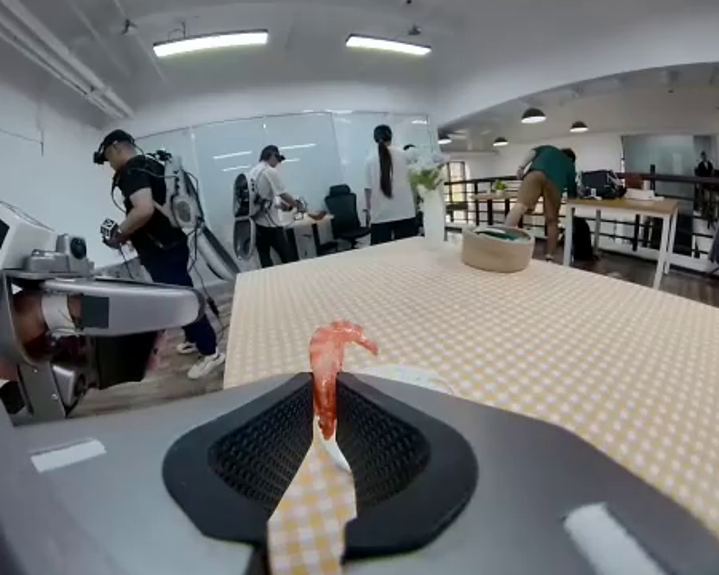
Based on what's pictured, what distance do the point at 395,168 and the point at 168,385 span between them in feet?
8.30

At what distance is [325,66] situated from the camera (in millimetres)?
2800

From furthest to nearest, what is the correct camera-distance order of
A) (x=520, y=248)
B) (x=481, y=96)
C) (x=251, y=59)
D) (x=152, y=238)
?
(x=481, y=96)
(x=251, y=59)
(x=152, y=238)
(x=520, y=248)

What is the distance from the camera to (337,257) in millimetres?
899

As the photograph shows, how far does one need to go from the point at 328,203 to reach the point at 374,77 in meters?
2.44

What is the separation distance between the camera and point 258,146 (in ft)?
9.33

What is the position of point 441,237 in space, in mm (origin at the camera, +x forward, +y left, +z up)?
(816, -288, 168)

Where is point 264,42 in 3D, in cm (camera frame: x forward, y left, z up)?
(160.5, 91.8, 253.2)

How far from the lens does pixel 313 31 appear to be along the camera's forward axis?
7.319ft

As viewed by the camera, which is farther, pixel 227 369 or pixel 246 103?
pixel 246 103

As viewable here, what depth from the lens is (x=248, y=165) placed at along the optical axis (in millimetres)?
2874

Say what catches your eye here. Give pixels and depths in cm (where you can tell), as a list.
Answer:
- round bowl (497, 248): 55.8 cm
- plate (405, 376)
- shrimp (328, 374)

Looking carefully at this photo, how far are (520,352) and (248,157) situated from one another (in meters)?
3.62

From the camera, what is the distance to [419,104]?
3743mm

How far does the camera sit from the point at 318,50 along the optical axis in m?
2.65

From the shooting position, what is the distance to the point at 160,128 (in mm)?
2143

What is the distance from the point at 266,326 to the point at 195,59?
409.3 centimetres

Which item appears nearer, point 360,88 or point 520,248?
point 520,248
